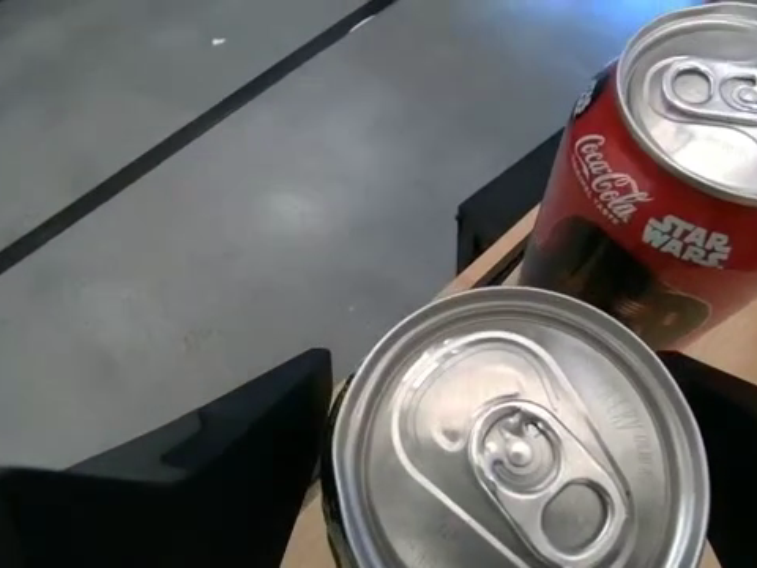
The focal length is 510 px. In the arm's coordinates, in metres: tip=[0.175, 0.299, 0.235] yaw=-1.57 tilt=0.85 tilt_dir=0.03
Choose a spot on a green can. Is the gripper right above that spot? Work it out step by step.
Green can: pixel (519, 426)
Where the gripper would land: (476, 378)
Error right in the image ~ 0.004 m
Error up in the image ~ -0.018 m
Image right, in the arm's axes = (cos(yaw), sin(yaw)) = (cos(-1.57), sin(-1.57)) = (0.001, -1.000)
Image up, in the arm's axes = (-sin(yaw), cos(yaw)) = (1.000, 0.001)
Move = error right * image right + error up * image up = 0.004 * (0.001, -1.000) + (-0.018) * (1.000, 0.001) = (-0.018, -0.004) m
Target = tip + move = (0.175, 0.299) + (-0.018, -0.004) = (0.157, 0.295) m
Distance to move = sqrt((-0.018)**2 + (-0.004)**2) = 0.018 m
Lined up (within 0.02 m)? 0.018 < 0.02, so yes
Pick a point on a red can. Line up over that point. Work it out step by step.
Red can: pixel (694, 174)
Where the gripper would land: (476, 378)
Error right in the image ~ 0.042 m
Error up in the image ~ 0.030 m
Image right, in the arm's axes = (cos(yaw), sin(yaw)) = (cos(-1.57), sin(-1.57)) = (0.001, -1.000)
Image up, in the arm's axes = (-sin(yaw), cos(yaw)) = (1.000, 0.001)
Move = error right * image right + error up * image up = 0.042 * (0.001, -1.000) + 0.030 * (1.000, 0.001) = (0.030, -0.042) m
Target = tip + move = (0.175, 0.299) + (0.030, -0.042) = (0.205, 0.257) m
Distance to move = sqrt(0.030**2 + (-0.042)**2) = 0.052 m
Lined up already (within 0.02 m)? 0.052 >= 0.02, so no
